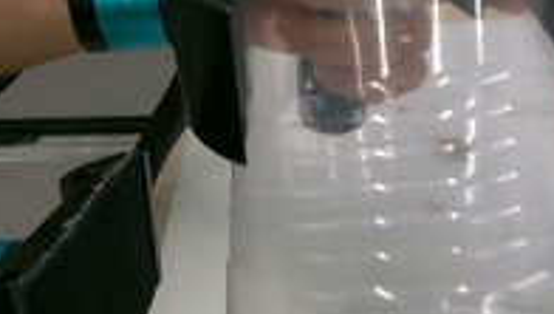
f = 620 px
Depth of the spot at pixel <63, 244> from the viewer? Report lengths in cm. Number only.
7.5
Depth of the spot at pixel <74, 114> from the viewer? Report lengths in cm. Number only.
166.7
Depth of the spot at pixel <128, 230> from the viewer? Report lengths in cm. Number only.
9.2
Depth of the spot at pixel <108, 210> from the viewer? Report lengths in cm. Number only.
8.6
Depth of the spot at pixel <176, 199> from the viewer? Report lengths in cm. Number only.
35.9
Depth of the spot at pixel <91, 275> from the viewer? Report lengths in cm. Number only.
8.1
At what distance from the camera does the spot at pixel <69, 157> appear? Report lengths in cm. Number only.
150.5
